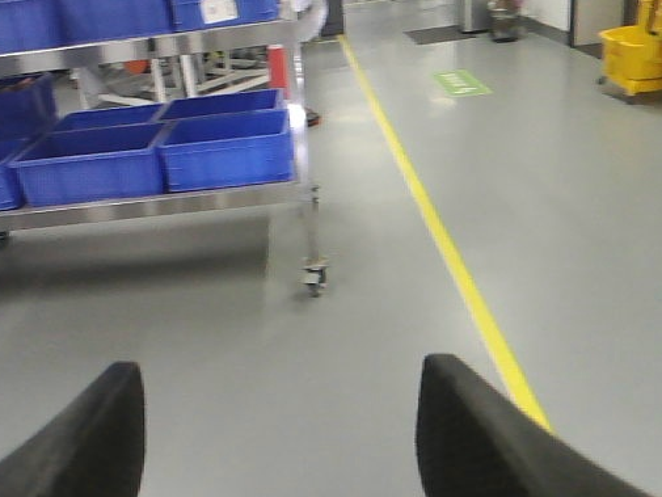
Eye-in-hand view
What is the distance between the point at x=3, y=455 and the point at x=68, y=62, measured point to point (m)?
1.08 m
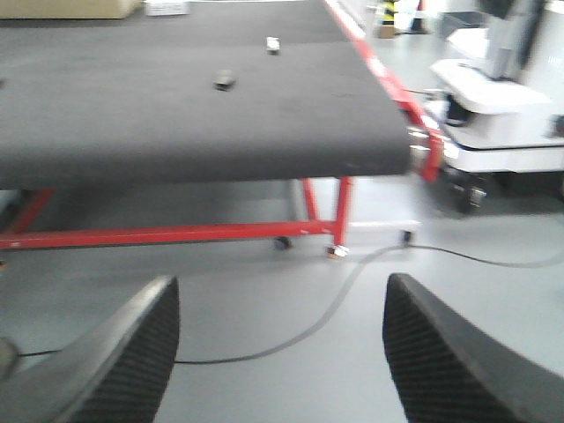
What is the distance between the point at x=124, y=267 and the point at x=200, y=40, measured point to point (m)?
0.97 m
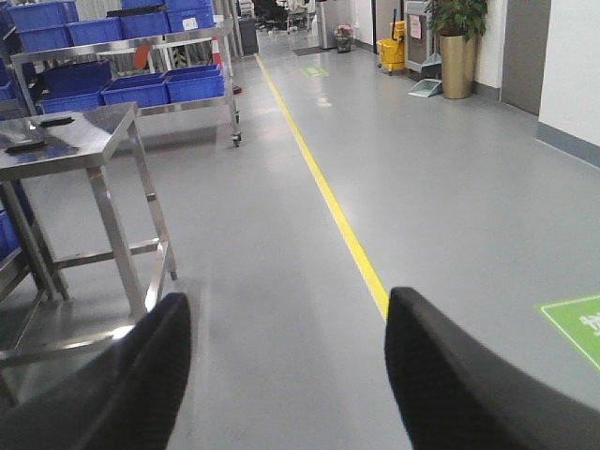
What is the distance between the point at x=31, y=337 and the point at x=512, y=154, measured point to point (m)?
2.70 m
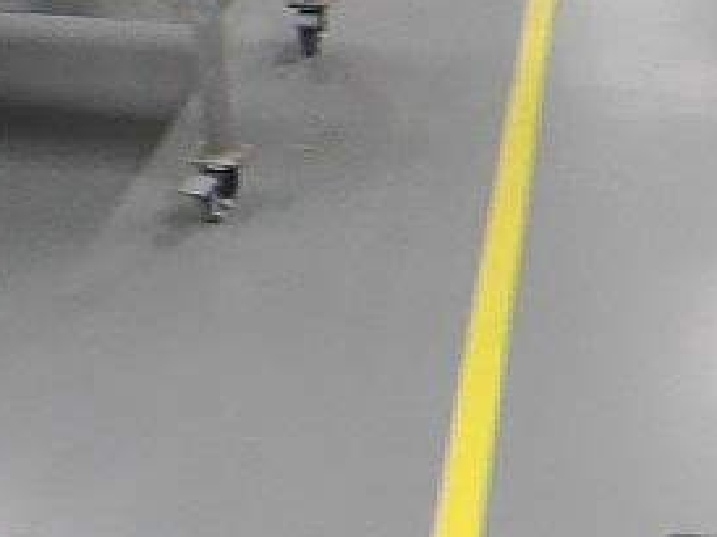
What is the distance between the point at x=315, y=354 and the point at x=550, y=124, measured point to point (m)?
0.86 m
